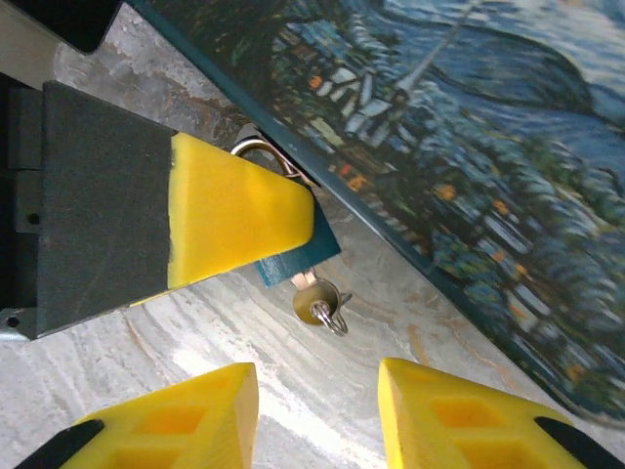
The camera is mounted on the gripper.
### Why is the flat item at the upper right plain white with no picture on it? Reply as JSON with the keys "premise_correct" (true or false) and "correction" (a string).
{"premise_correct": false, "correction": "The flat item at the upper right is not plain white; it carries a painted picture, mostly in blues and dark greens."}

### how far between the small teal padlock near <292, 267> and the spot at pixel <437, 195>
4.7 centimeters

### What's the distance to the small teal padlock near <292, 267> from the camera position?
10.6 centimeters

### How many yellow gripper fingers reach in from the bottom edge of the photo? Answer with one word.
Two

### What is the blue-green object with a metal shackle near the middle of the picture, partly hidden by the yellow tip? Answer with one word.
Padlock

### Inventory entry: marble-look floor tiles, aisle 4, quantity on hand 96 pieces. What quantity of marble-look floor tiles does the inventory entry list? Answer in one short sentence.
The entry lists 96 pieces on hand.

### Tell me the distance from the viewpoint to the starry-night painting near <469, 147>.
7.4 centimeters

